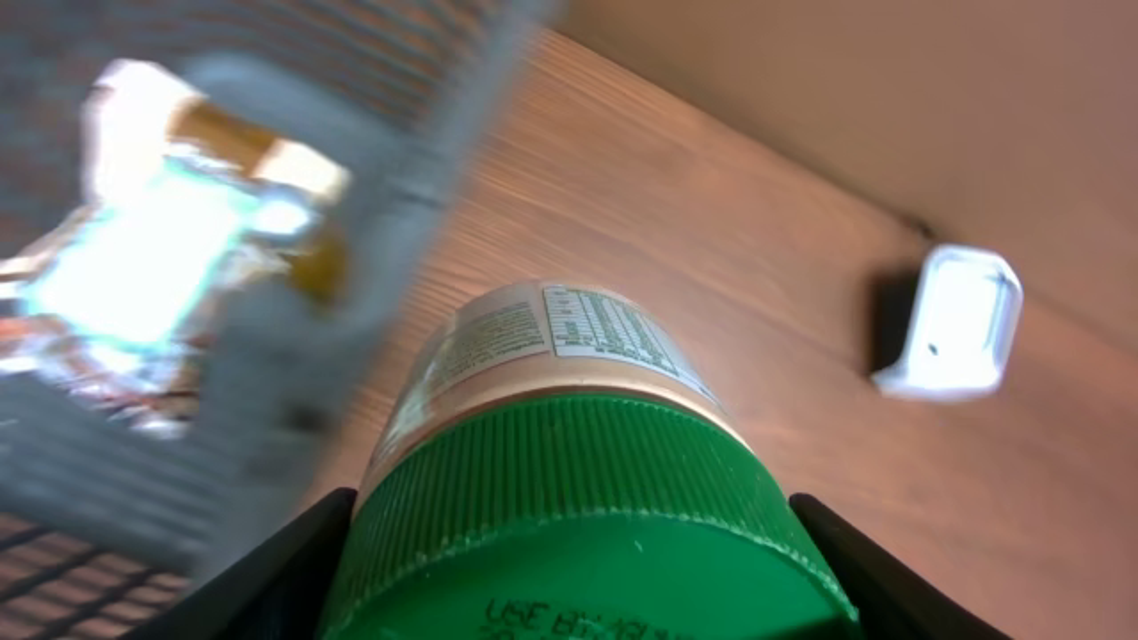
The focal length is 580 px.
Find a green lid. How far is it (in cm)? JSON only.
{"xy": [582, 518], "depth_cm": 6.3}
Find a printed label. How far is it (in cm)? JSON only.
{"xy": [598, 328], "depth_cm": 10.3}
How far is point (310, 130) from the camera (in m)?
0.460
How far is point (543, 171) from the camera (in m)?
0.531
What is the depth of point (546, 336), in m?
0.098
